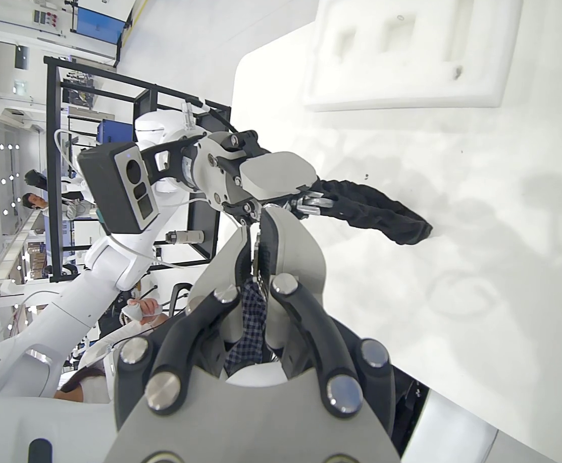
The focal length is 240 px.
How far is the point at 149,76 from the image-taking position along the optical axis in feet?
10.085

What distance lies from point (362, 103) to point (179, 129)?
28.9 centimetres

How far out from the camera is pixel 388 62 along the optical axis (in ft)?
1.167

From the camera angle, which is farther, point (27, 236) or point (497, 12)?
point (27, 236)

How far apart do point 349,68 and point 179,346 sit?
0.476 metres

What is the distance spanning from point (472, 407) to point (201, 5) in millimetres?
3026

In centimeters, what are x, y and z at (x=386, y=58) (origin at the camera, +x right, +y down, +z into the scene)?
(15.9, -26.2, 35.8)

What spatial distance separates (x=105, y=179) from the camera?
16.0cm

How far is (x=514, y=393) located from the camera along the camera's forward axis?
289 millimetres

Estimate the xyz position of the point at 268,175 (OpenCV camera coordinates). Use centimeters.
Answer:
(-1.0, -4.0, 17.3)

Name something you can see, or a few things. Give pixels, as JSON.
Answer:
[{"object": "black cloth", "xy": [375, 213]}]

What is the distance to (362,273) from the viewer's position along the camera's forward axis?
437mm

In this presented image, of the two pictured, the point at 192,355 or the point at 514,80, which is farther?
the point at 514,80

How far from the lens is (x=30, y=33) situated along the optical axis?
3.399m

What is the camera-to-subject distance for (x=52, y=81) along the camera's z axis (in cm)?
70.2

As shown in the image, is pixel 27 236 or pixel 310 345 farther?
pixel 27 236

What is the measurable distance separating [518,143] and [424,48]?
0.570ft

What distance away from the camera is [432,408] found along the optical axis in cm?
59.0
